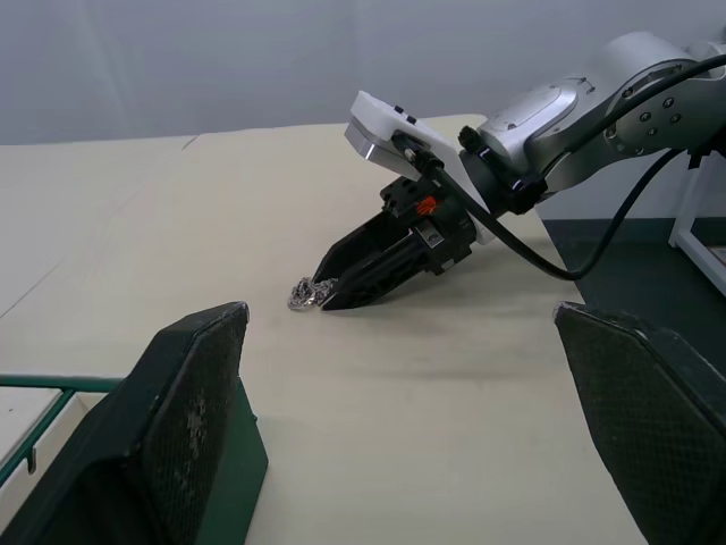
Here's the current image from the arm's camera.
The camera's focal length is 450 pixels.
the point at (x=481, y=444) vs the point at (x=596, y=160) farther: The point at (x=596, y=160).
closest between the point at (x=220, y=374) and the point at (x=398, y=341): The point at (x=220, y=374).
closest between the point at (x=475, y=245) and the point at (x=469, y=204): The point at (x=469, y=204).
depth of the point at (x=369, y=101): 0.228 meters.
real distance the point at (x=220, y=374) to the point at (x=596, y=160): 0.251 meters.
